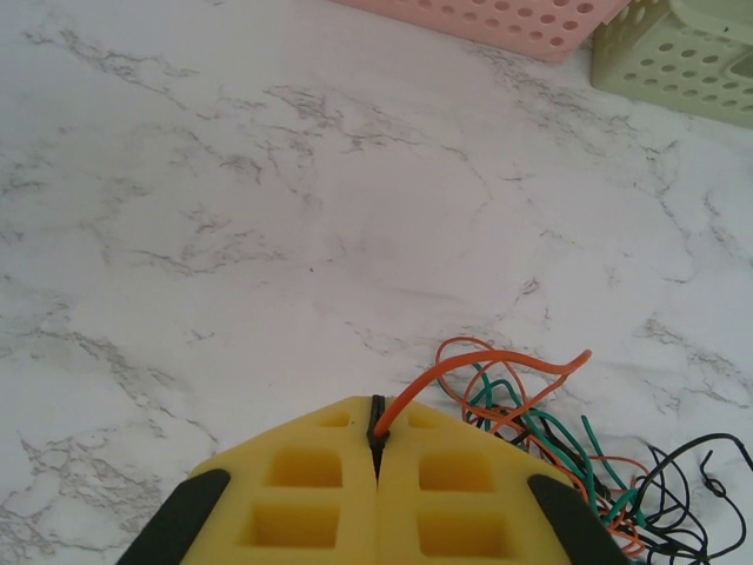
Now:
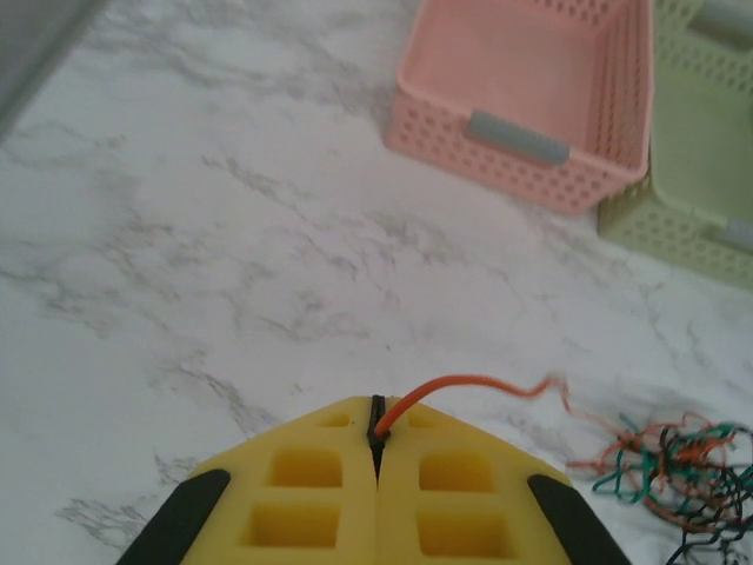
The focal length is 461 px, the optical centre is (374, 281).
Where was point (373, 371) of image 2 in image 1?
[293, 302]
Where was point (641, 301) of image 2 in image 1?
[647, 170]
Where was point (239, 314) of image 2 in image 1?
[108, 250]
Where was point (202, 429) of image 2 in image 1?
[79, 401]
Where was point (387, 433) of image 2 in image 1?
on the gripper
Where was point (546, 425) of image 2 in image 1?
[520, 343]
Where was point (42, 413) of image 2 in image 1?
out of view
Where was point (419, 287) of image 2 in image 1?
[348, 184]
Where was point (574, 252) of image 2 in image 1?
[558, 112]
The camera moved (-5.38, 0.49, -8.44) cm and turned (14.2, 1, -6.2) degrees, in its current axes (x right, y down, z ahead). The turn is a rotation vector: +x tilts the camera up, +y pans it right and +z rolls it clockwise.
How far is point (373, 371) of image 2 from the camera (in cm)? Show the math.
In image 1: (293, 302)
Lens distortion: small
With the camera's turn undone = (293, 302) rotated by (-14.2, -1, 6.2) degrees = (273, 410)
Disparity in x = 273 - 373 = -100 px
Pixels from centre = 273 - 374 = -101 px
Depth = (focal length * move right - pixels from centre * move ahead) / disparity = (461 * (-5.38) - (-101) * (-8.44)) / (-100) = (-2480.18 - 852.44) / (-100) = -3332.62 / (-100) = 33.3 cm
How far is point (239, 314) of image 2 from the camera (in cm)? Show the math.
In image 1: (108, 250)
Lens distortion: small
With the camera's turn undone = (108, 250) rotated by (-14.2, -1, 6.2) degrees = (94, 335)
Disparity in x = 94 - 239 = -145 px
Pixels from centre = 94 - 374 = -280 px
Depth = (focal length * move right - pixels from centre * move ahead) / disparity = (461 * (-5.38) - (-280) * (-8.44)) / (-145) = (-2480.18 - 2363.2) / (-145) = -4843.38 / (-145) = 33.4 cm
